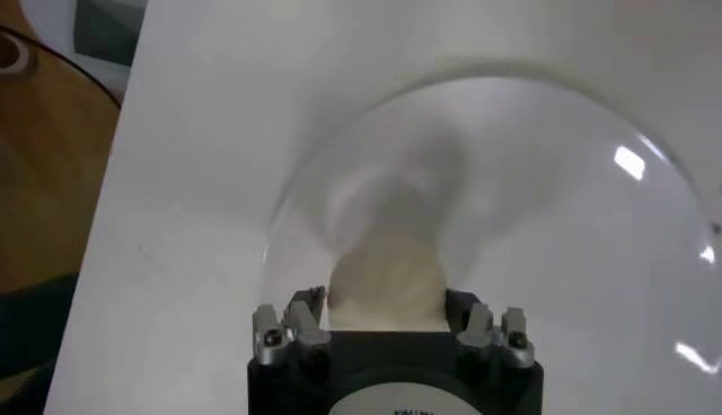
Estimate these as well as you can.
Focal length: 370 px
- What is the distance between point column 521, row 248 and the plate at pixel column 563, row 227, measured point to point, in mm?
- 33 mm.
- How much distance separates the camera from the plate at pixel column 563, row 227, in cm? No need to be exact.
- 26 cm.
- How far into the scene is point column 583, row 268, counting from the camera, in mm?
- 265 mm.
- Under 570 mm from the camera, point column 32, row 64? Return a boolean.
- False
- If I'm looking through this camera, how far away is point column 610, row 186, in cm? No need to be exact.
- 26 cm.
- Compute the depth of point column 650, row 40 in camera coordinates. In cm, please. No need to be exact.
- 26 cm.
